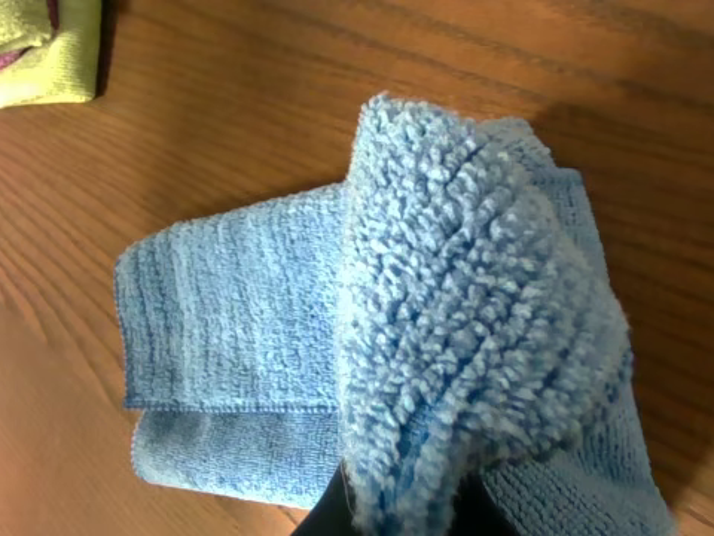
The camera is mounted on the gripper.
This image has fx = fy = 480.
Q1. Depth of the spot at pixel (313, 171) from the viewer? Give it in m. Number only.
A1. 0.194

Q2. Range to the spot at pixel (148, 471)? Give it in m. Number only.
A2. 0.210

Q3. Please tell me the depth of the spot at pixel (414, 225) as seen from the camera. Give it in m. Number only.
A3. 0.075

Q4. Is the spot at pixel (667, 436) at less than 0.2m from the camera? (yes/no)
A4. Yes

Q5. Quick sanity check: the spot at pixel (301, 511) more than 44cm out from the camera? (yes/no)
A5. No

